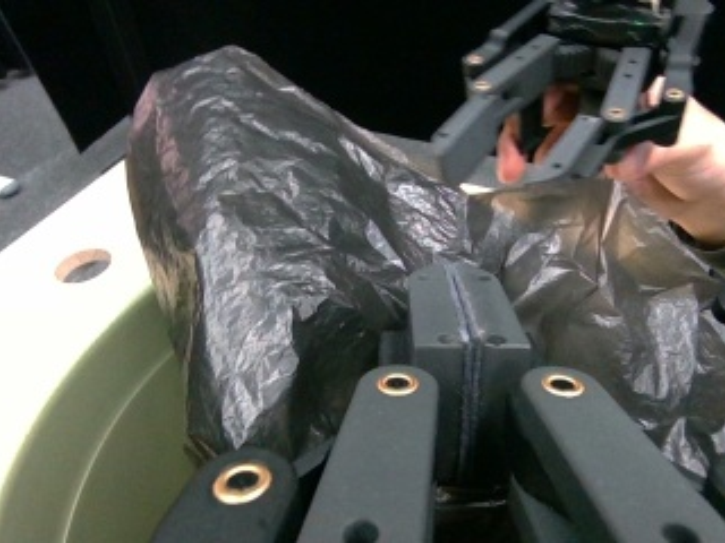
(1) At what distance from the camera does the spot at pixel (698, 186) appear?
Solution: 27.5 cm
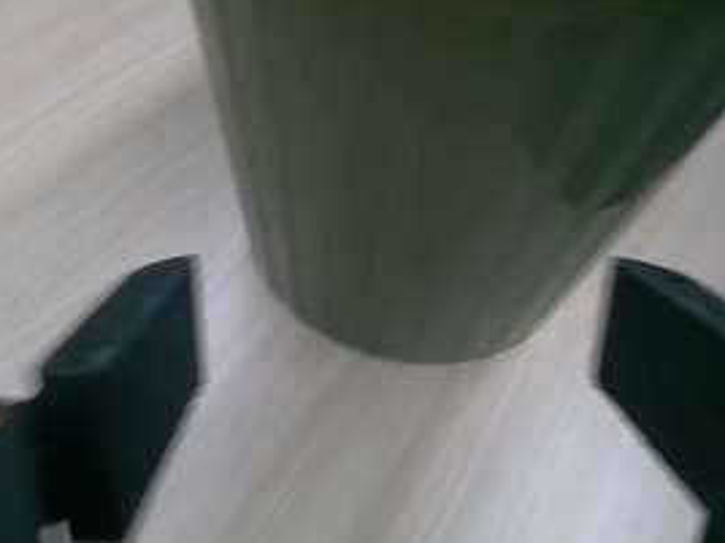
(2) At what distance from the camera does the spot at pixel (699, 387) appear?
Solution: 7.8 cm
